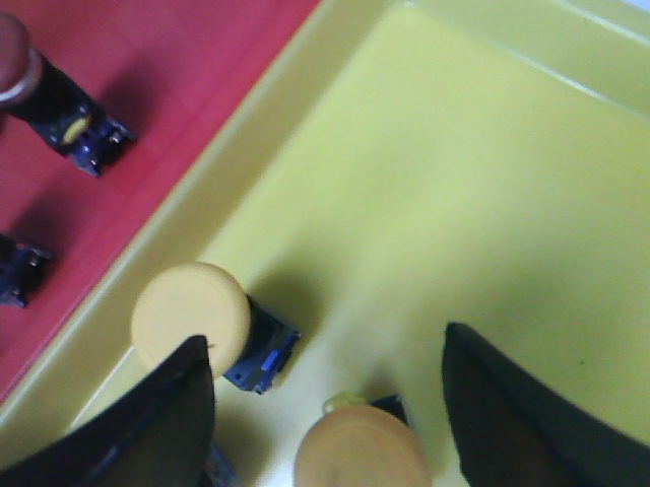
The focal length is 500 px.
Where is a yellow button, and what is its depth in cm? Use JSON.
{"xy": [195, 298], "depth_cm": 15.6}
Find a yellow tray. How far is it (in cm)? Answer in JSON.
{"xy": [434, 162], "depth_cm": 23.5}
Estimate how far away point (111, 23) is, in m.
0.29
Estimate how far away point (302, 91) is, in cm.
24.5
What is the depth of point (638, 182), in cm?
21.5
